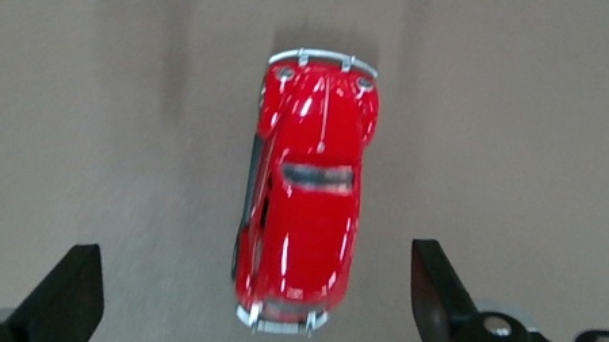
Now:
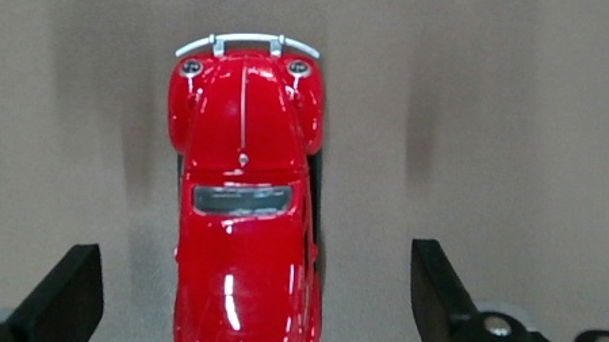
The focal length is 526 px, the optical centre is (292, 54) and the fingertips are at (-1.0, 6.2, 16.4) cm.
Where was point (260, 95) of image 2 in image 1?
[338, 101]
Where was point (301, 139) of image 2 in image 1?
[361, 138]
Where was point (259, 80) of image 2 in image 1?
[337, 90]
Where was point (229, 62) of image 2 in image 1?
[314, 73]
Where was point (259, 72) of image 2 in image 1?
[338, 84]
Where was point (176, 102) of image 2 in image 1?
[269, 98]
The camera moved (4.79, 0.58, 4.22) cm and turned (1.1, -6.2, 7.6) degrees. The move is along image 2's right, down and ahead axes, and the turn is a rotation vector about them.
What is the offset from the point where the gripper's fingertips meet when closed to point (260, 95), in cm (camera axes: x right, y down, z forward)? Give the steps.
In image 1: (338, 101)
Lens distortion: small
Without the rotation = (338, 101) rotated by (-1.1, 6.2, -7.6) degrees = (403, 102)
Parallax in x = 403 - 260 = 143 px
Pixels from centre = 403 - 292 = 111 px
Depth = (focal length × move right - pixels from centre × move ahead) / parallax = (526 × 4.79 - 111 × 4.22) / 143 = (2519.54 - 468.42) / 143 = 2051.12 / 143 = 14.3 cm
Right of the camera = (x - centre x) × depth / focal length = (260 - 292) × 14.3 / 526 = -0.9 cm
Down from the camera = (y - centre y) × depth / focal length = (95 - 54) × 14.3 / 526 = 1.1 cm
From the fingertips = (right, down, depth) - fingertips = (-0.9, 1.1, 14.3) - (-1.0, 6.2, 16.4) = (0.1, -5.1, -2.1) cm
Would closing now pinch that exact spot? no
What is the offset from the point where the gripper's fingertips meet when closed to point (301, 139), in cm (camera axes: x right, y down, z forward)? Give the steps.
In image 1: (361, 138)
Lens distortion: small
Without the rotation = (361, 138) rotated by (-1.1, 6.2, -7.6) degrees = (432, 136)
Parallax in x = 432 - 301 = 131 px
Pixels from centre = 432 - 292 = 140 px
Depth = (focal length × move right - pixels from centre × move ahead) / parallax = (526 × 4.79 - 140 × 4.22) / 131 = (2519.54 - 590.8) / 131 = 1928.74 / 131 = 14.7 cm
Right of the camera = (x - centre x) × depth / focal length = (301 - 292) × 14.7 / 526 = 0.3 cm
Down from the camera = (y - centre y) × depth / focal length = (139 - 54) × 14.7 / 526 = 2.4 cm
From the fingertips = (right, down, depth) - fingertips = (0.3, 2.4, 14.7) - (-1.0, 6.2, 16.4) = (1.3, -3.8, -1.7) cm
Would closing now pinch that exact spot? no
